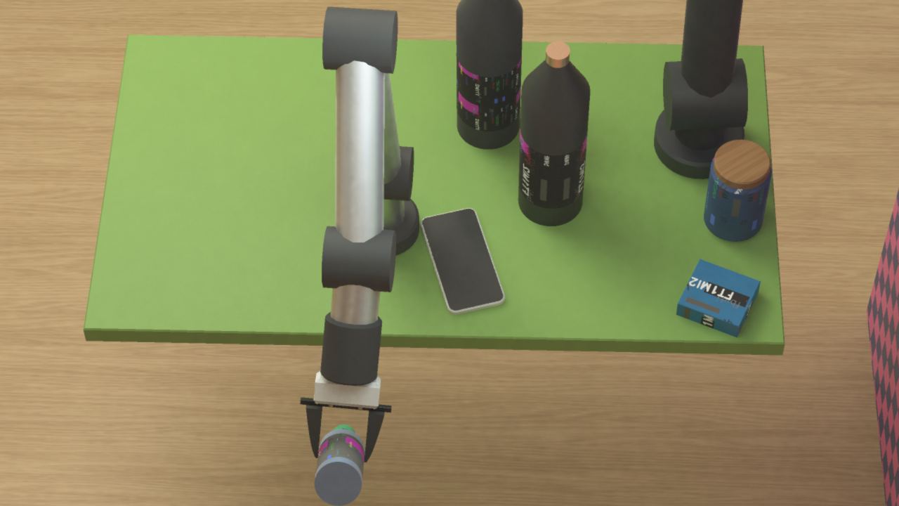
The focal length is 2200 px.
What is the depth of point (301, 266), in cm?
293.5
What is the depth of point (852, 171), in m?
3.885
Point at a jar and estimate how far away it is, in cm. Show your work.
Pixel: (737, 190)
Opposite edges: (730, 240), (745, 140)
Apparent size = √((745 - 730)² + (240 - 140)²) = 101 px
Real size ≈ 14.2 cm
Distance from the camera = focal length × real size / apparent size = 2200 × 14.2 / 101 = 309.3 cm
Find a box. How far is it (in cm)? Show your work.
Pixel: (718, 298)
Opposite edges: (686, 286), (749, 309)
Apparent size = √((749 - 686)² + (309 - 286)²) = 67 px
Real size ≈ 8.8 cm
Distance from the camera = focal length × real size / apparent size = 2200 × 8.8 / 67 = 289.0 cm
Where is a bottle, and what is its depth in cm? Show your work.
Pixel: (553, 139)
Opposite edges: (520, 132), (586, 134)
Apparent size = √((586 - 520)² + (134 - 132)²) = 66 px
Real size ≈ 8.5 cm
Distance from the camera = focal length × real size / apparent size = 2200 × 8.5 / 66 = 283.3 cm
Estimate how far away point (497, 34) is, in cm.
285.8
